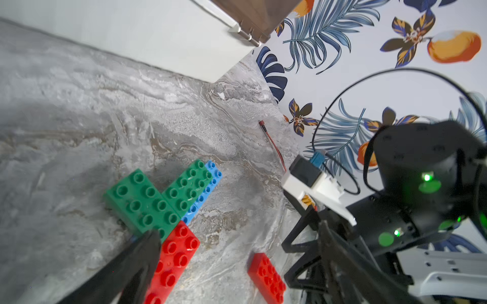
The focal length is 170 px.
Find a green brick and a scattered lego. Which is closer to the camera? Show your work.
Green brick: at (134, 198), depth: about 15.0 cm
Scattered lego: at (271, 286), depth: about 24.9 cm
Comparison: 15.0 < 24.9
Closer: green brick
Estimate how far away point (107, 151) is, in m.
0.182
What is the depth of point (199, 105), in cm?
31.4
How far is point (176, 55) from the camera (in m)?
0.254
